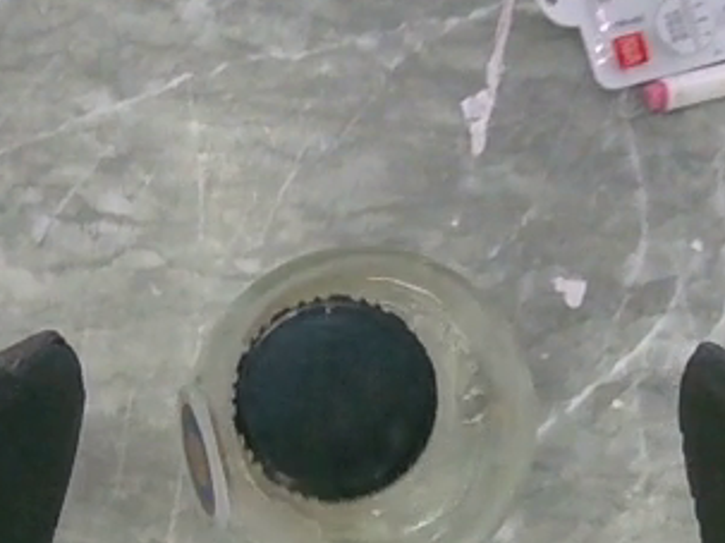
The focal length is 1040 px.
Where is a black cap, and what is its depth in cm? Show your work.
Position in the image: (336, 386)
Endpoints: (264, 472), (408, 328)
Size in the image = sqrt((408 - 264)^2 + (472 - 328)^2) = 204 px
Actual size ≈ 2.7 cm
Distance = focal length * actual size / size in the image = 1040 * 2.7 / 204 = 13.8 cm
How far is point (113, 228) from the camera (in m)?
0.401
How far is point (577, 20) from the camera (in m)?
0.416
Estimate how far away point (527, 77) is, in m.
0.416
